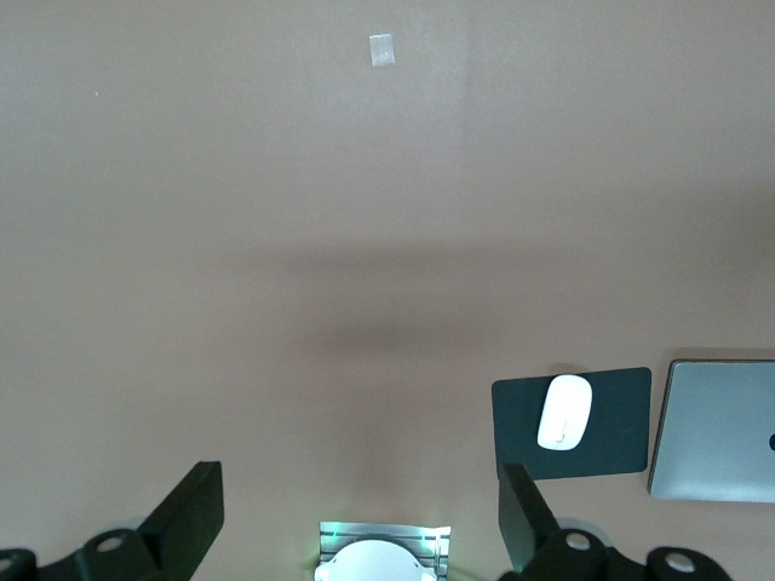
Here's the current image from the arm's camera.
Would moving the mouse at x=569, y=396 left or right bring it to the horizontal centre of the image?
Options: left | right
left

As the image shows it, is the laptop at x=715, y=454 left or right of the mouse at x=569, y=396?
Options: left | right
right

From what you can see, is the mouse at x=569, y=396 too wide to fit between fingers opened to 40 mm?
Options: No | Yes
Yes

